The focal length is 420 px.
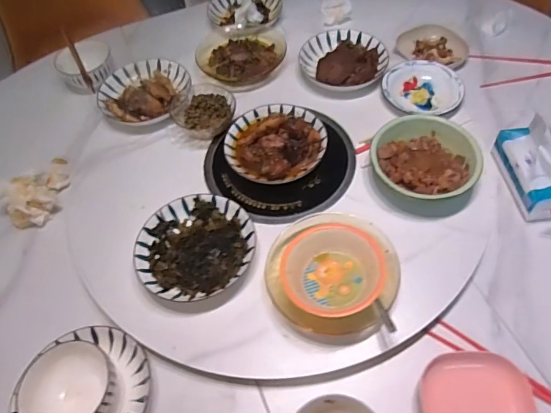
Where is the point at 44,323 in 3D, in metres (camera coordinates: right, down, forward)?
(-0.347, 0.177, 0.661)

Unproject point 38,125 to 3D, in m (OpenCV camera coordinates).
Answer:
(-0.487, -0.167, 0.906)

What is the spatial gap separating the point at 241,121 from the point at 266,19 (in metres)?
0.41

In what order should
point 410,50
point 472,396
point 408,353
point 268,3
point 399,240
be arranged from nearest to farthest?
point 472,396, point 408,353, point 399,240, point 410,50, point 268,3

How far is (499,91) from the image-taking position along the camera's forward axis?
0.86 meters

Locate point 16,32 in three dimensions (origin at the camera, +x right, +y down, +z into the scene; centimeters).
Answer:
(-93.3, -62.9, 159.0)

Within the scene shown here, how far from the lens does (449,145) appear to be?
720 millimetres

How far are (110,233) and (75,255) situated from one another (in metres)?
0.07

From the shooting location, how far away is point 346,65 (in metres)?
0.84

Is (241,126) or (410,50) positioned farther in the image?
(410,50)

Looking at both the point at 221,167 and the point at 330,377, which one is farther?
the point at 221,167

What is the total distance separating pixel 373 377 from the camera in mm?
573

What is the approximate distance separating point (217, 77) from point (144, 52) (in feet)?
0.85

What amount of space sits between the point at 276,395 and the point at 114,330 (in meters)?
0.25

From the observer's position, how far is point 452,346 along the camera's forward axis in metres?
0.59

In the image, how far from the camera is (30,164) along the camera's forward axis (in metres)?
0.84

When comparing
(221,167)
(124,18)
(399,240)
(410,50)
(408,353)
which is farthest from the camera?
(124,18)

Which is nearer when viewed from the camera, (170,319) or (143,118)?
(170,319)

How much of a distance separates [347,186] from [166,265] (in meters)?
0.32

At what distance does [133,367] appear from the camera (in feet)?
1.99

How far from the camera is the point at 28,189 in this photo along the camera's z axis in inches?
30.40

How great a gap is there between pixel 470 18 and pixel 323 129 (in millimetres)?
565

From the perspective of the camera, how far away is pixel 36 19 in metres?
1.63
